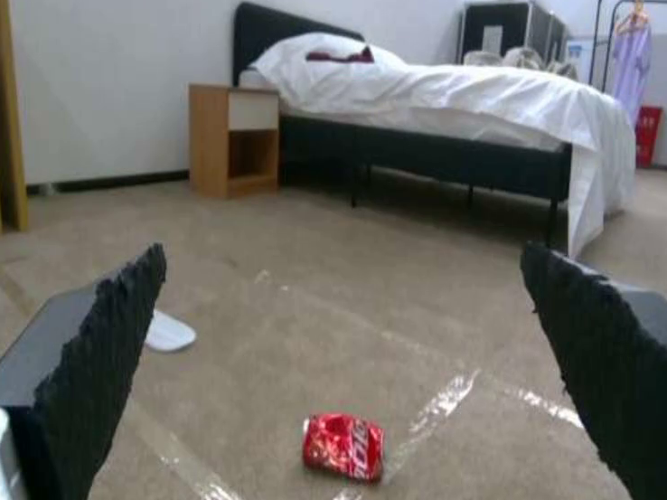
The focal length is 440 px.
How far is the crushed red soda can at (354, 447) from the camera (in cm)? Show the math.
Actual size: about 13.0 cm
Endpoints: (303, 435), (383, 455)
Size in pixels = sqrt((383 - 303)^2 + (455 - 435)^2) = 82 px
Depth = focal length * actual size / size in pixels = 440 * 13.0 / 82 = 69.8 cm
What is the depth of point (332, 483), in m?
0.686
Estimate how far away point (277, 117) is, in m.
2.519
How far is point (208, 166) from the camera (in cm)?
236.9
